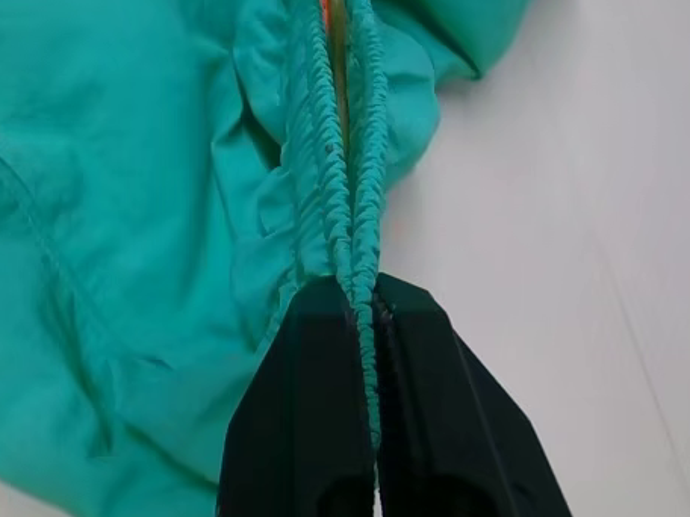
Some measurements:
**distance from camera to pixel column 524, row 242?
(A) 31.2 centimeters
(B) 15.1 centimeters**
(A) 31.2 centimeters

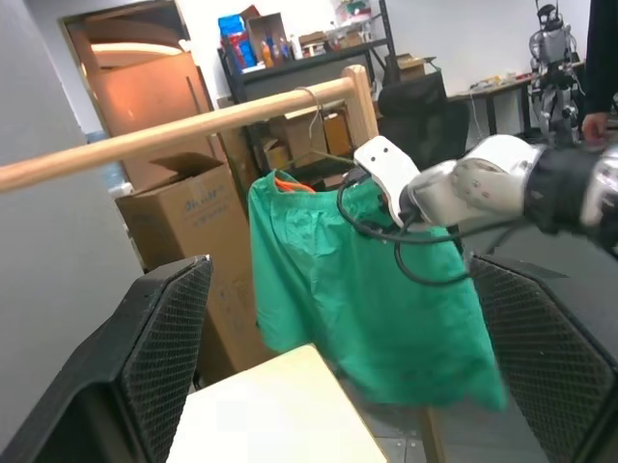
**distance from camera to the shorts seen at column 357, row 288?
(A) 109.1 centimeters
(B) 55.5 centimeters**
(B) 55.5 centimeters

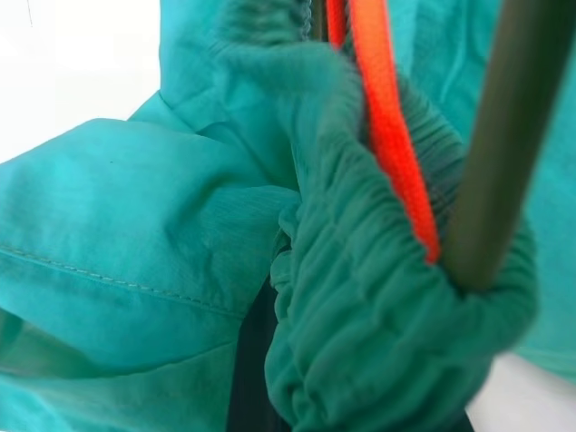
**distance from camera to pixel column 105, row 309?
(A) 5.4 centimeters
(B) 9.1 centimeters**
(B) 9.1 centimeters

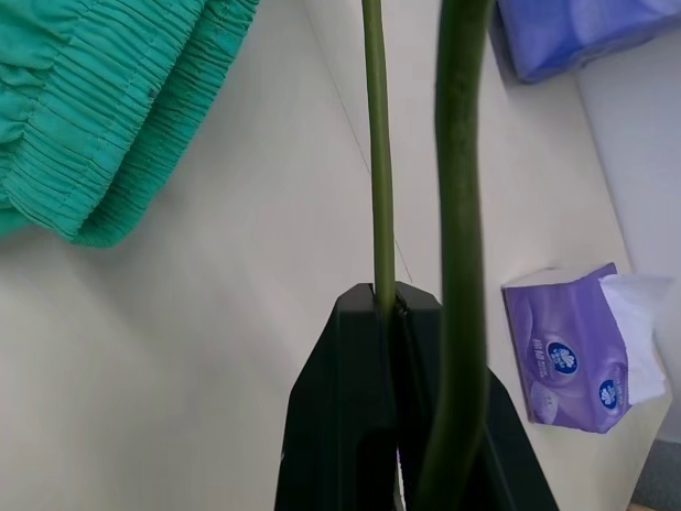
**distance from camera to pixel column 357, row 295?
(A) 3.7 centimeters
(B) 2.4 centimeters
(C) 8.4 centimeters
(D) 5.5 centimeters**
(C) 8.4 centimeters

